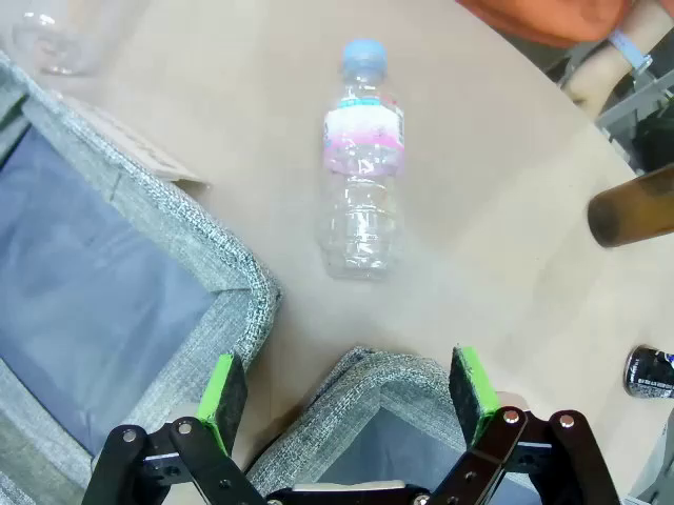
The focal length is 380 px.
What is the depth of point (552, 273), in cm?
29.0
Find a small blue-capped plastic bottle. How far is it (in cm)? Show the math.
Position in the image: (363, 158)
Opposite edges: (323, 158), (402, 162)
Apparent span = sqrt((402 - 323)^2 + (162 - 158)^2) = 79 px
True span ≈ 5.0 cm
Distance = focal length * true span / apparent span = 380 * 5.0 / 79 = 24.1 cm
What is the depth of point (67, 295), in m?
0.23
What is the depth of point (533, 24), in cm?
31.9
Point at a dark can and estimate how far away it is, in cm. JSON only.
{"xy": [648, 370], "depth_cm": 27.1}
